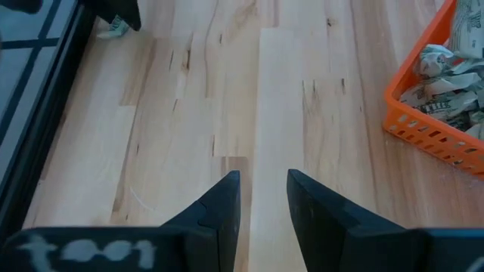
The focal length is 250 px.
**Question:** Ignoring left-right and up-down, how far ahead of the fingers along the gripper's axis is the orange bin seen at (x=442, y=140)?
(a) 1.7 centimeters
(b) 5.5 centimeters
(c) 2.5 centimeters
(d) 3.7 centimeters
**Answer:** (b)

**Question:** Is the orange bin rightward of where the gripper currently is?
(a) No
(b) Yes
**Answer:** (b)

